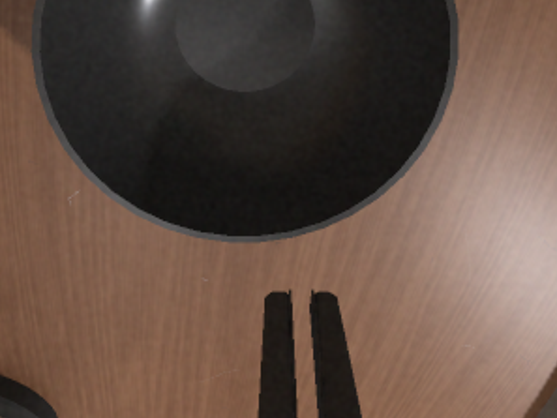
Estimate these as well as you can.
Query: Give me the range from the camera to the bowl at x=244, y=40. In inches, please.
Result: 7.8in.
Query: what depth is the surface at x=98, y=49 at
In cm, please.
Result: 17.8cm.
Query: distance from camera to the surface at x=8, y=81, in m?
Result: 0.204m.
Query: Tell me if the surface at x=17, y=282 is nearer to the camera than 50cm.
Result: Yes.
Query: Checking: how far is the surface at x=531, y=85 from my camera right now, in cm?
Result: 22.0cm.
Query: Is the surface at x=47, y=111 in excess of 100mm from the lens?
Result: Yes.
